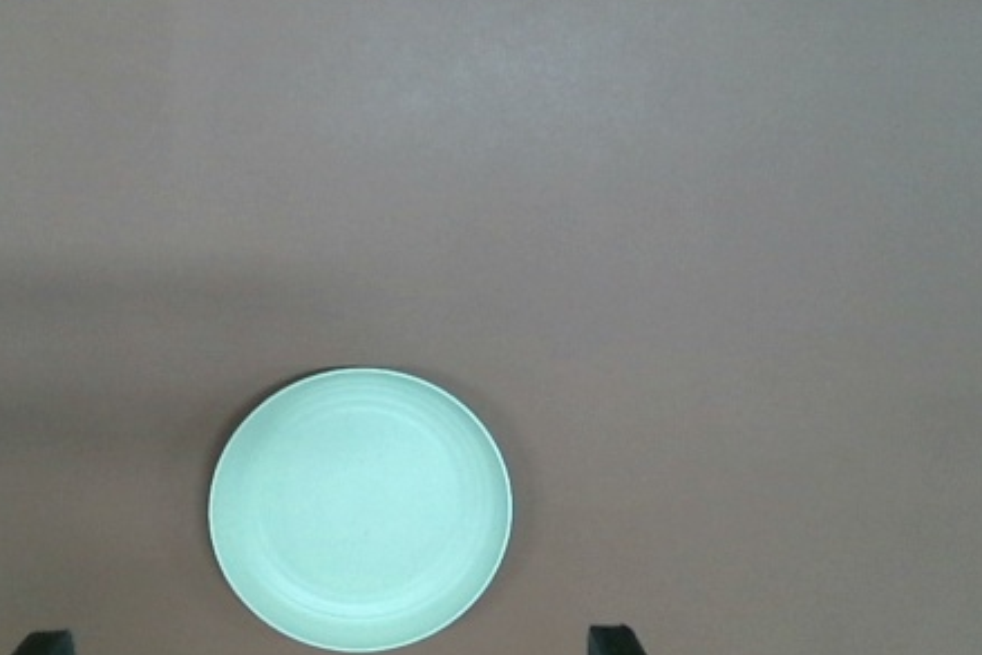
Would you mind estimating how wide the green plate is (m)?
0.227

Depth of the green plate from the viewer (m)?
0.658

